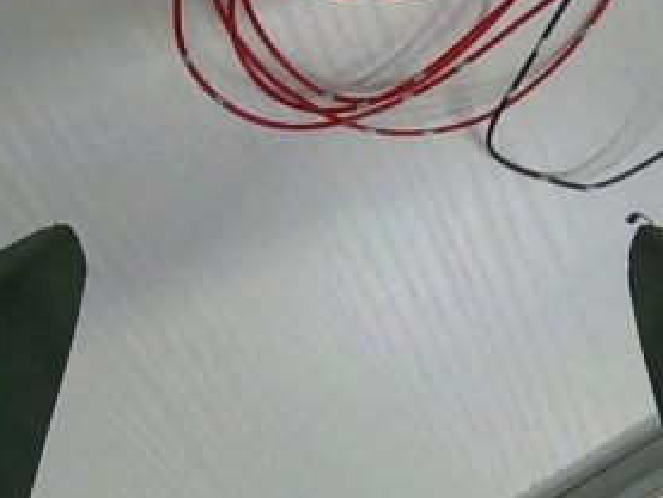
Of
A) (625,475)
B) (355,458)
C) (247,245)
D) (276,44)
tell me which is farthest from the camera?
(625,475)

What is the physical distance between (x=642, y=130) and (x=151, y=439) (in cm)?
15.4

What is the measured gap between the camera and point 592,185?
0.834 feet

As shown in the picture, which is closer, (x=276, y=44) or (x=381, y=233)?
(x=276, y=44)

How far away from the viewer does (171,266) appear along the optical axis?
225 mm

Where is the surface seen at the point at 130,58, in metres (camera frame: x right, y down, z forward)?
(-0.044, -0.040, 0.196)

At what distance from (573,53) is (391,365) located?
0.321 feet

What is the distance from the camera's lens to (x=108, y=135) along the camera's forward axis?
8.01 inches

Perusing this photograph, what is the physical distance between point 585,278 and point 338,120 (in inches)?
3.85

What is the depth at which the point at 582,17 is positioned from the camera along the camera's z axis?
0.741ft

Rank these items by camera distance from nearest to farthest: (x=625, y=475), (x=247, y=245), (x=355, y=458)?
(x=247, y=245), (x=355, y=458), (x=625, y=475)

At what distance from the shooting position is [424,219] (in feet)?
0.794

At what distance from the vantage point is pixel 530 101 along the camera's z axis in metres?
0.234

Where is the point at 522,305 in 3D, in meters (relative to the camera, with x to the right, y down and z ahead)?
(0.053, 0.016, 0.268)

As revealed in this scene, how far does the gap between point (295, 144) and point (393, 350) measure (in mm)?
72

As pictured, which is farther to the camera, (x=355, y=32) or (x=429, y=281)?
(x=429, y=281)

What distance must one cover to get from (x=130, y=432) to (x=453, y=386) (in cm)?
9.2

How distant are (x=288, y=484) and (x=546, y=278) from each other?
0.093 meters

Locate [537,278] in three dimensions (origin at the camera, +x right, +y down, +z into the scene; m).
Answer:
(0.056, 0.009, 0.265)

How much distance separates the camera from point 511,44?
0.223m

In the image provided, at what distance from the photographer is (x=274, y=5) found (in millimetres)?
200

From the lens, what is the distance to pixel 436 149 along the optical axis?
232 mm

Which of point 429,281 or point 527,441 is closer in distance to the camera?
point 429,281
